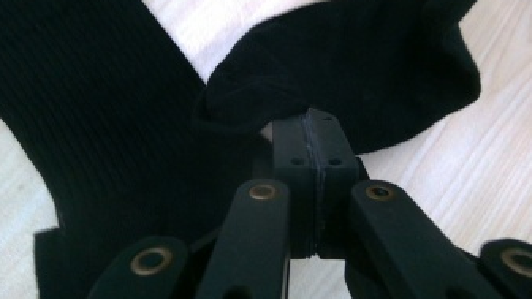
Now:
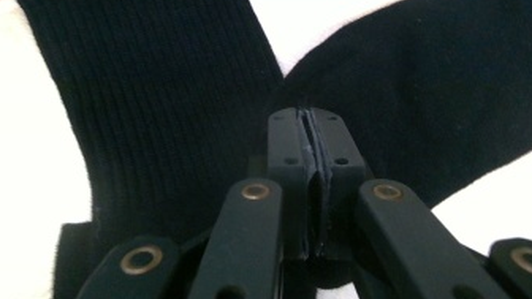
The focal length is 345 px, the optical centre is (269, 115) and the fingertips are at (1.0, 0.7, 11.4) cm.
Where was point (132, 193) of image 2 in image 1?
[88, 196]
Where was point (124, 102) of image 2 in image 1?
[67, 126]
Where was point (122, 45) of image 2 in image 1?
[55, 79]
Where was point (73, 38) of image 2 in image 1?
[12, 83]
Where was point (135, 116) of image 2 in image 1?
[78, 137]
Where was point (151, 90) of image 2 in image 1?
[89, 114]
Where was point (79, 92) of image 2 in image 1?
[27, 124]
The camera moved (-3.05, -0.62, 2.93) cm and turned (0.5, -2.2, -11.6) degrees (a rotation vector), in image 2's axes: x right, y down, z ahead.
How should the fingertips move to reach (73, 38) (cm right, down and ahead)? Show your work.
Same point in image 1: (12, 83)
Lens distortion: small
With the camera's turn undone = (12, 83) rotated by (-0.5, 2.2, 11.6) degrees = (43, 39)
Parallax in x = 43 − 73 = -30 px
Pixels from centre = 43 − 269 = -226 px
Depth = (focal length × move right − pixels from centre × move ahead) ÷ parallax = (345 × (-3.05) − (-226) × 2.93) ÷ (-30) = (-1052.25 − (-662.18)) ÷ (-30) = -390.07 ÷ (-30) = 13.0 cm
Right of the camera = (x − centre x) × depth ÷ focal length = (73 − 269) × 13.0 ÷ 345 = -7.4 cm
Down from the camera = (y − centre y) × depth ÷ focal length = (38 − 115) × 13.0 ÷ 345 = -2.9 cm
From the fingertips = (right, down, depth) − fingertips = (-7.4, -2.9, 13.0) − (1.0, 0.7, 11.4) = (-8.4, -3.6, 1.6) cm
Would closing now pinch that exact spot? no
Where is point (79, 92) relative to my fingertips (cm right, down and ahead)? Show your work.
Same point in image 1: (27, 124)
Lens distortion: small, but there's too little parallax to triangulate reliably
Depth ≈ 11.9 cm
Right of the camera = (x − centre x) × depth ÷ focal length = (79 − 269) × 11.9 ÷ 345 = -6.6 cm
Down from the camera = (y − centre y) × depth ÷ focal length = (92 − 115) × 11.9 ÷ 345 = -0.8 cm
From the fingertips = (right, down, depth) − fingertips = (-6.6, -0.8, 11.9) − (1.0, 0.7, 11.4) = (-7.6, -1.5, 0.5) cm
Would closing now pinch that exact spot? no
